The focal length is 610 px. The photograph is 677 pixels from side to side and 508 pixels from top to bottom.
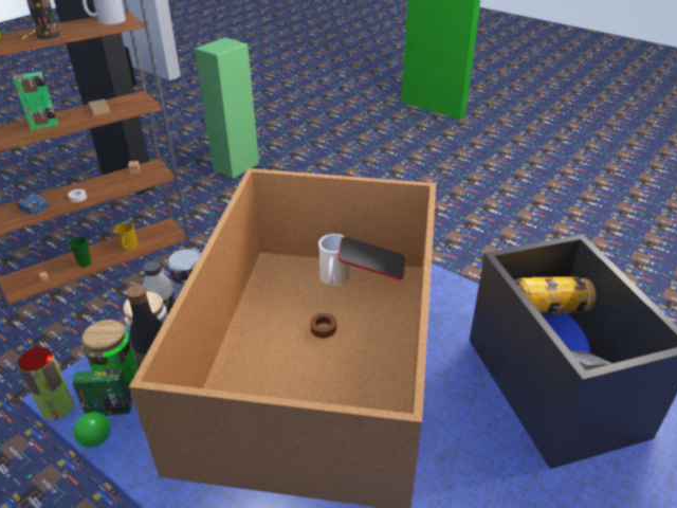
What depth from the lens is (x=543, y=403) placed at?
0.965 m

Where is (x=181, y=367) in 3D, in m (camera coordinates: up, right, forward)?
(-0.185, -0.255, 0.998)

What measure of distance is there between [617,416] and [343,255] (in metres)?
0.588

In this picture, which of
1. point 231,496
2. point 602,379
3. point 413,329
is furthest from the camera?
point 413,329

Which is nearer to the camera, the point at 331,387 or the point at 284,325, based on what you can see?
the point at 331,387

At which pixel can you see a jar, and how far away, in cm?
(110,348), 102.5 cm

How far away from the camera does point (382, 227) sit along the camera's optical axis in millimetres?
1333

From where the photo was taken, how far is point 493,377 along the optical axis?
112.7 cm

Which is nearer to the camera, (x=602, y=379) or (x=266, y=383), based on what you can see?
(x=602, y=379)

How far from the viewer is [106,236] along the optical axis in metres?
2.618

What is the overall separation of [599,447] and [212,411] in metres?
0.621

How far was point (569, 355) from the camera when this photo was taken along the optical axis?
2.891 feet

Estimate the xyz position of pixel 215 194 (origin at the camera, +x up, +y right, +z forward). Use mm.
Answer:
(281, -579, 2880)

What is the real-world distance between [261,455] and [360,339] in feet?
1.222

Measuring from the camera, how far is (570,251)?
1117 mm

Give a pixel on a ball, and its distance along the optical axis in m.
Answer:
(92, 430), 0.990 m

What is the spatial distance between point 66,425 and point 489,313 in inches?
30.07

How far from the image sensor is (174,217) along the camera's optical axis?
8.953ft

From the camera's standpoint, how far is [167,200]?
2.647 m
